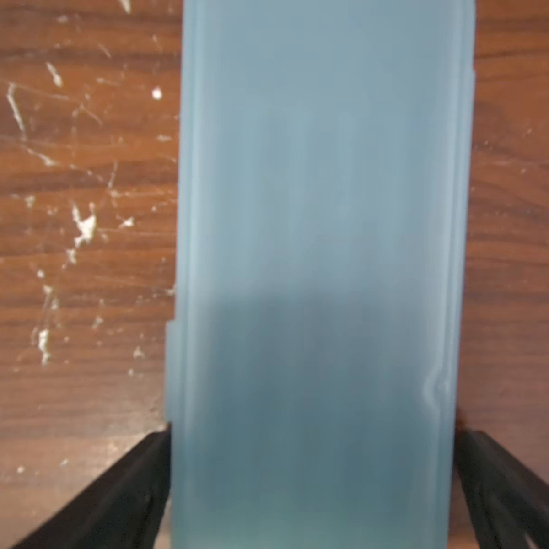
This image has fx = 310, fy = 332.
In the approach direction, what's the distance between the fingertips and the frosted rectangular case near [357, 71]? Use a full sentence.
The axial distance from the jaws to the frosted rectangular case near [357, 71] is 4.6 centimetres.

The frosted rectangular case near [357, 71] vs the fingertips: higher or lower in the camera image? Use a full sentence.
The frosted rectangular case near [357, 71] is higher in the camera image.

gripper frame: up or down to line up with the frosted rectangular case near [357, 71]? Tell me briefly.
Move up.

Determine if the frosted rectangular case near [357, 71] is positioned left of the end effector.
no

